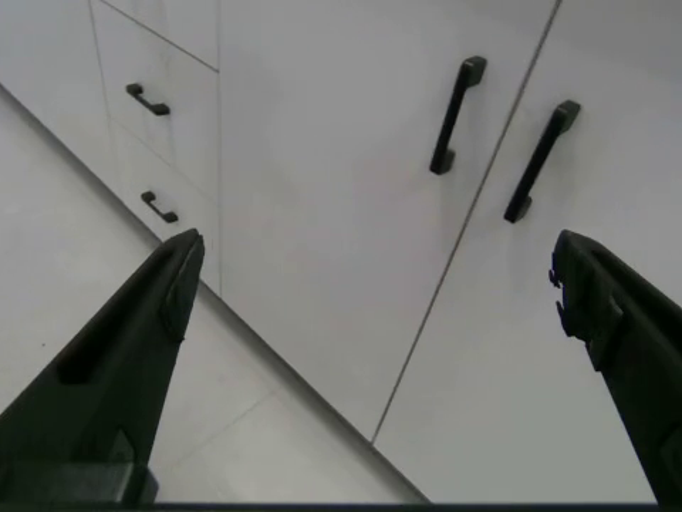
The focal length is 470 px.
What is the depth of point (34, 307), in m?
0.925
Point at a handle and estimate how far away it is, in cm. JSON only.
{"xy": [566, 113], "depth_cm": 30.6}
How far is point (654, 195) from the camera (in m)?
0.305
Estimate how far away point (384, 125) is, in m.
0.446
